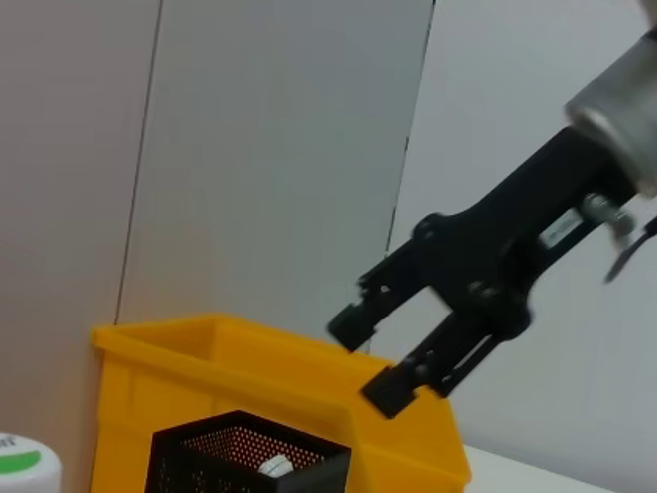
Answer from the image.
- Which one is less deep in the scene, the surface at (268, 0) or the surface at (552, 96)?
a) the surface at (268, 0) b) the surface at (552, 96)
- a
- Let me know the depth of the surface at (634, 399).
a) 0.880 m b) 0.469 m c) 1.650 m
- a
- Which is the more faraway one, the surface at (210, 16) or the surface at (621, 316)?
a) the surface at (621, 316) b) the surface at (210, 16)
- a
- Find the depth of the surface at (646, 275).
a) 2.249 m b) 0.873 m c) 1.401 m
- b
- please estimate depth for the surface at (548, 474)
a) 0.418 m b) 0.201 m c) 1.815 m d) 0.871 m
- d
